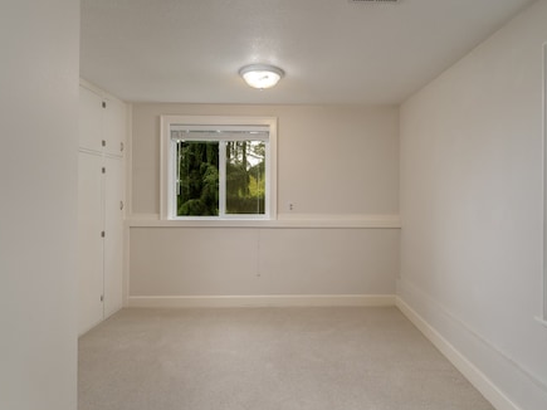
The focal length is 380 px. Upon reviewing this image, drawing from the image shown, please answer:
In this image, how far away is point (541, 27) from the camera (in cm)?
192

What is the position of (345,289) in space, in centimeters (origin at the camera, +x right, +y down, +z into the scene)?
(86, 99, 455)

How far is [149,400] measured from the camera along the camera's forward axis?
256 centimetres

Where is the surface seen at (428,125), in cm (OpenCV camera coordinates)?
(150, -77, 360)

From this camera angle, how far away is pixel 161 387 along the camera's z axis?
2713mm

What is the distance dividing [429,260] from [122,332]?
298 cm

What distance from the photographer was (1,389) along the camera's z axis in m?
1.60

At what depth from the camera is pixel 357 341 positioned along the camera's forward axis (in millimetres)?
3462

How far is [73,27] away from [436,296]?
11.0 feet

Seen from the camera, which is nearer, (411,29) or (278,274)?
(411,29)

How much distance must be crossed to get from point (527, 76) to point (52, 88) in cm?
248

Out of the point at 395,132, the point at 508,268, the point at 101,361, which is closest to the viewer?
the point at 508,268

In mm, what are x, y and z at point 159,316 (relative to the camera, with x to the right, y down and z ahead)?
(-1209, 1178, 4221)

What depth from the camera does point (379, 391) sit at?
2592 millimetres

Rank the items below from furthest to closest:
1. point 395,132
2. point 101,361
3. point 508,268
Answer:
point 395,132, point 101,361, point 508,268

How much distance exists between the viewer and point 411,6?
2044 millimetres

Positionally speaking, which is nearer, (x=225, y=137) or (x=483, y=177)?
(x=483, y=177)

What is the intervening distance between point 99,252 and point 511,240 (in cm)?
364

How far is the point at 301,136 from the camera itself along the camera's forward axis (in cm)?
454

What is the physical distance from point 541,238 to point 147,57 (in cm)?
288

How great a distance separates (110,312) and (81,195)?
1.40 meters

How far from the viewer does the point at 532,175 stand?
203cm

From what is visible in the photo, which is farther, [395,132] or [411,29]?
[395,132]
